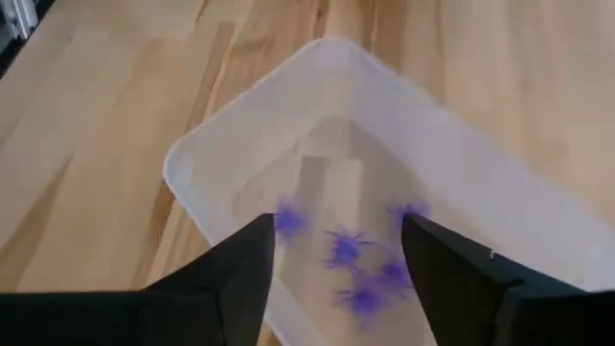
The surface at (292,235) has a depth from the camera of 8 inches.
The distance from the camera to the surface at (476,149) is 8 inches.
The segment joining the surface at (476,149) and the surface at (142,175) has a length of 9 inches.
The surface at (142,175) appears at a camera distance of 9 inches.
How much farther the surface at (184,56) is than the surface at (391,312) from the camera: 4 inches.
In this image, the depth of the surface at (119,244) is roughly 8 inches.
